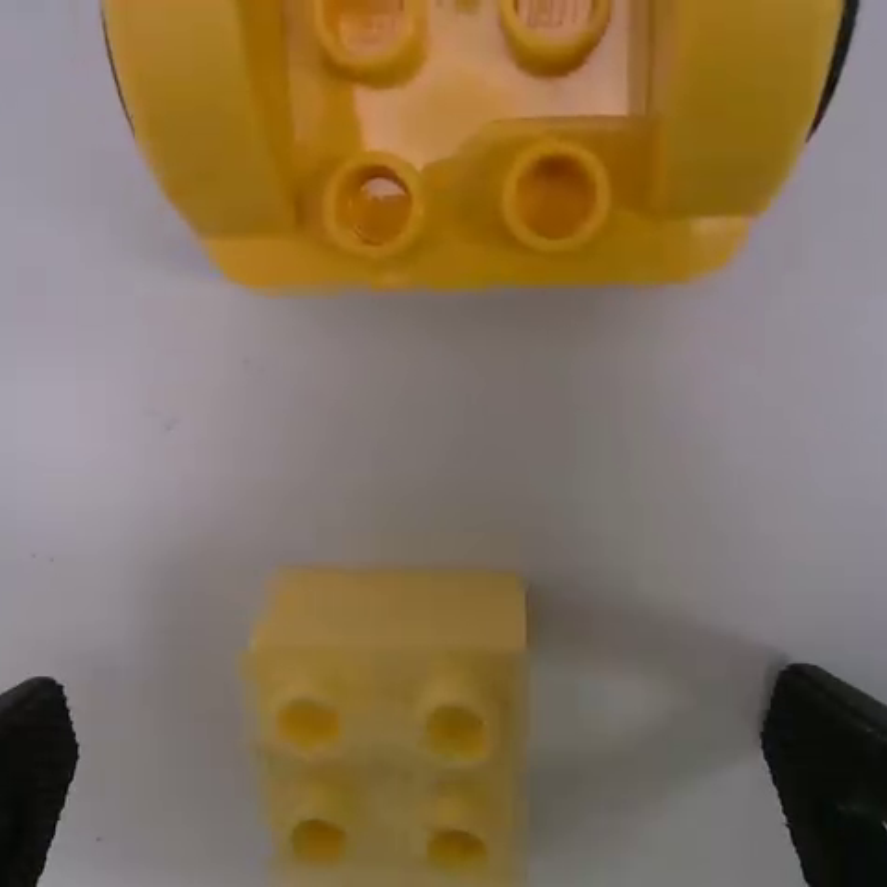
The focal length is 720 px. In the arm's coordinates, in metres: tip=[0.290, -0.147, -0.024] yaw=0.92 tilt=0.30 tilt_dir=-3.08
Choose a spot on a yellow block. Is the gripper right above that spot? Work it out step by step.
Yellow block: at (387, 638)
Spot straight below the gripper: (420, 712)
Gap right in the image ≈ -0.002 m
Gap up in the image ≈ 0.016 m
Image right, in the arm's axes = (cos(yaw), sin(yaw)) = (cos(0.92), sin(0.92)) = (0.606, 0.796)
Image up, in the arm's axes = (-sin(yaw), cos(yaw)) = (-0.796, 0.606)
Move = gap right × image right + gap up × image up = -0.002 × (0.606, 0.796) + 0.016 × (-0.796, 0.606) = (-0.014, 0.008) m
Goal = tip + move = (0.290, -0.147) + (-0.014, 0.008) = (0.276, -0.139) m
Length of the move = √((-0.014)² + 0.008²) = 0.016 m
Lined up (within 0.02 m)? 0.016 < 0.02, so yes
